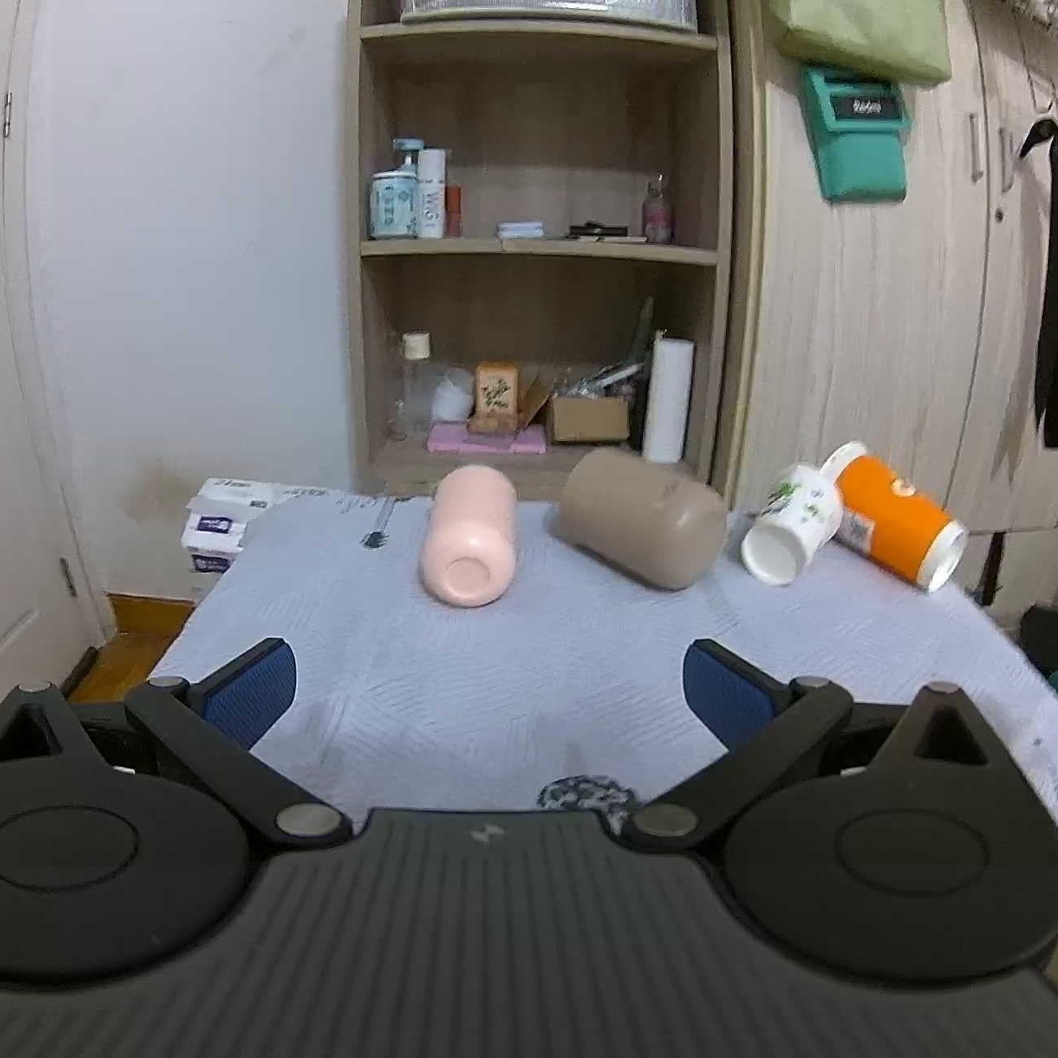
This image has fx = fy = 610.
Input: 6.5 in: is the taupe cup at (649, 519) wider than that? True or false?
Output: False.
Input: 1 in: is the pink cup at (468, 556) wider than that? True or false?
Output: True.
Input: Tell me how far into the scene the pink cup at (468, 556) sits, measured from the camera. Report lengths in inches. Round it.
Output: Approx. 14 in.
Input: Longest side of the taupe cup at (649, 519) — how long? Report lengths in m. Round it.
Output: Approx. 0.12 m.
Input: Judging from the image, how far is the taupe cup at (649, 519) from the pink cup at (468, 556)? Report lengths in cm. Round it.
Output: Approx. 12 cm.
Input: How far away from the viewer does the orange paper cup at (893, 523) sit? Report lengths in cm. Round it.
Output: Approx. 41 cm.
